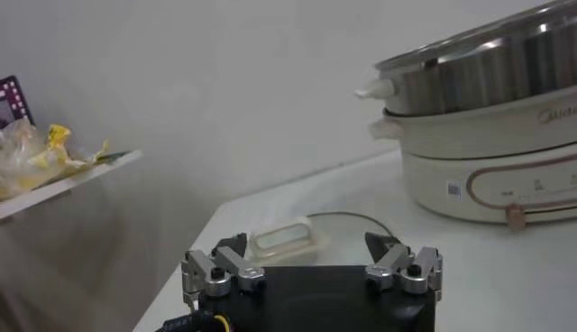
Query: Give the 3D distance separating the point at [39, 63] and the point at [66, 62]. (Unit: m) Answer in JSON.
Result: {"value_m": 0.074}
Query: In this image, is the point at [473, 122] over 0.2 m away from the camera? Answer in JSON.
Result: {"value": true}
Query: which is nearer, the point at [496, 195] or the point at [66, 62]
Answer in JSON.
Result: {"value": "point at [496, 195]"}
